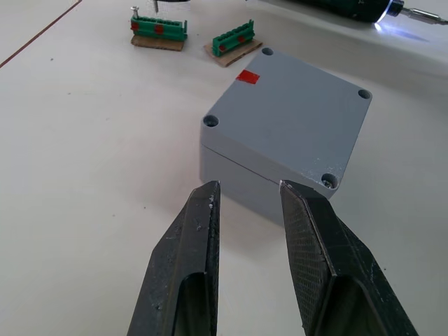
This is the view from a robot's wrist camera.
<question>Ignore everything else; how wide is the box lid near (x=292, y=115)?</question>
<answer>7.0 cm</answer>
